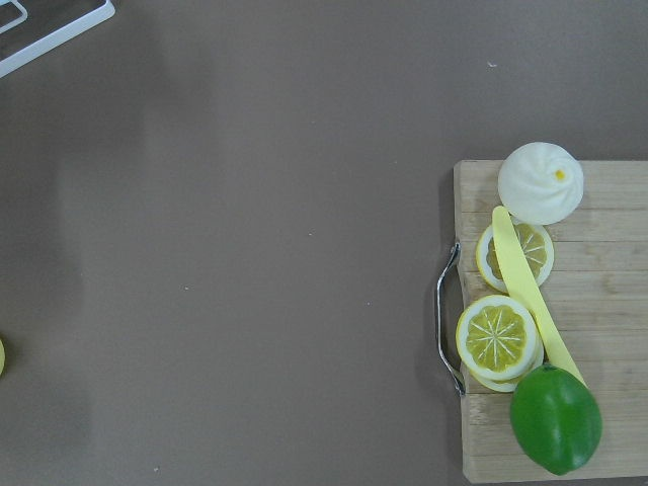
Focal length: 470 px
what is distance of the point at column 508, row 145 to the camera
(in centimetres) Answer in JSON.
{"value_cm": 37.2}
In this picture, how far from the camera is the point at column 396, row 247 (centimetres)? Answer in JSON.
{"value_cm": 36.1}
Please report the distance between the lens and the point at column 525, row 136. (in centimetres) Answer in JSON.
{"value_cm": 37.3}
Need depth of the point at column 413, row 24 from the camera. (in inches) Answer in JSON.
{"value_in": 14.8}
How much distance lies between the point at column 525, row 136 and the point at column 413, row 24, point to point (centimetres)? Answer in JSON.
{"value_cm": 12.6}
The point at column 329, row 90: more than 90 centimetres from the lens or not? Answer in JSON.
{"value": false}
